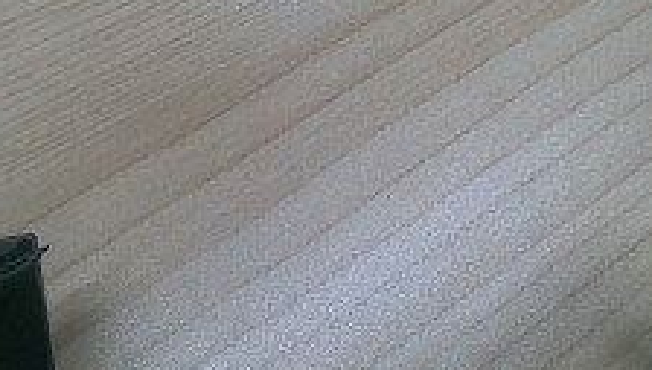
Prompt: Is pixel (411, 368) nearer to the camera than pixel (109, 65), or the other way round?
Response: pixel (411, 368)

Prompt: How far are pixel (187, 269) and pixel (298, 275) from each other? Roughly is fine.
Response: 18 mm

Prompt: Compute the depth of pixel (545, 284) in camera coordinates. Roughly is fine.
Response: 104 mm

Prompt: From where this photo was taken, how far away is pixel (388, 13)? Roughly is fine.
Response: 131 mm

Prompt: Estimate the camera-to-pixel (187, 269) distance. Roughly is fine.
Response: 102 mm

